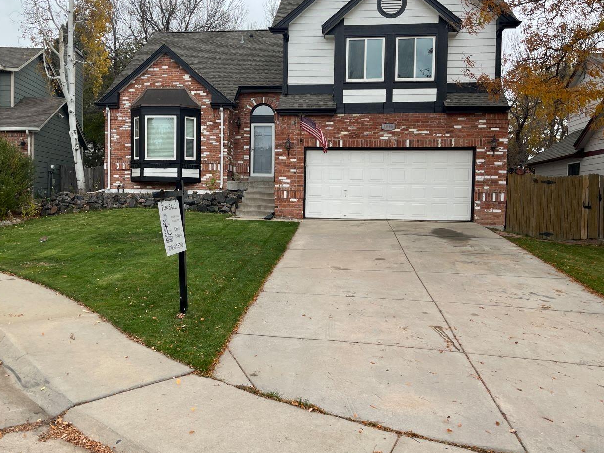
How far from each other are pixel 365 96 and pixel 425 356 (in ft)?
37.7

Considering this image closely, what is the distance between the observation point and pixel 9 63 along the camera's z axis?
21532mm

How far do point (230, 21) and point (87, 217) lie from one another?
2618 centimetres

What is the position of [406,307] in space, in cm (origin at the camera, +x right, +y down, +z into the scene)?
(145, 112, 720)

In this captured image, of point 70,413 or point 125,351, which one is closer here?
point 70,413

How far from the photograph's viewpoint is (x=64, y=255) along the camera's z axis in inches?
399

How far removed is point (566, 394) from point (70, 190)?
72.6 ft

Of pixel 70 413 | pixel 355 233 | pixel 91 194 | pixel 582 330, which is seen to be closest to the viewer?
pixel 70 413

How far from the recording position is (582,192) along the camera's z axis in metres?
15.1

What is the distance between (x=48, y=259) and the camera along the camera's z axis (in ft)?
32.4

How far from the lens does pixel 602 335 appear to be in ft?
21.3

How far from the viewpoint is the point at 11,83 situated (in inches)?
847

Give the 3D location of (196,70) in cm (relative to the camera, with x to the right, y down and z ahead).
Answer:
(-418, -617, 1970)

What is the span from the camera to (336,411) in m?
4.35

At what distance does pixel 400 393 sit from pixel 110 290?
474 centimetres

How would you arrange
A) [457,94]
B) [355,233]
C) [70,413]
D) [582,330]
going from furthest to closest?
1. [457,94]
2. [355,233]
3. [582,330]
4. [70,413]

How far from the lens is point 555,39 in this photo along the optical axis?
12748 millimetres

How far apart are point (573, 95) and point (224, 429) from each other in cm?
1049

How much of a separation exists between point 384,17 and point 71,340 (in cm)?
1352

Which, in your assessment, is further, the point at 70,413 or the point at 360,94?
the point at 360,94

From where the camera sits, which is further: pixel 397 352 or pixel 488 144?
pixel 488 144

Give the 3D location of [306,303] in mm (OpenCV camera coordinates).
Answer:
(52, 1082, 7257)

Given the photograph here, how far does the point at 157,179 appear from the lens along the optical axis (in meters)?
18.4
